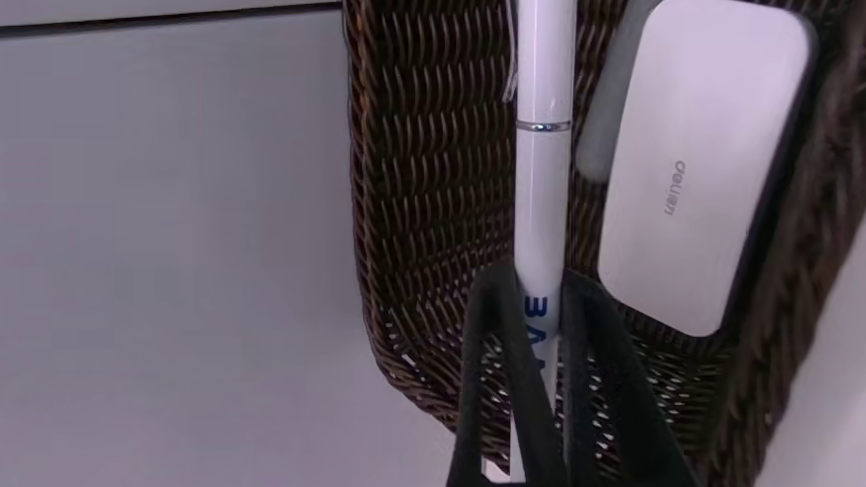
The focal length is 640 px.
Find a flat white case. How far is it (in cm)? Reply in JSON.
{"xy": [702, 166], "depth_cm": 23.2}
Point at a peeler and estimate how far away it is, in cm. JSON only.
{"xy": [619, 88], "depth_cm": 25.1}
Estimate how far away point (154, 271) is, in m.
0.239
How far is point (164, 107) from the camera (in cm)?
21.7
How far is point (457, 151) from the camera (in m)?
0.296
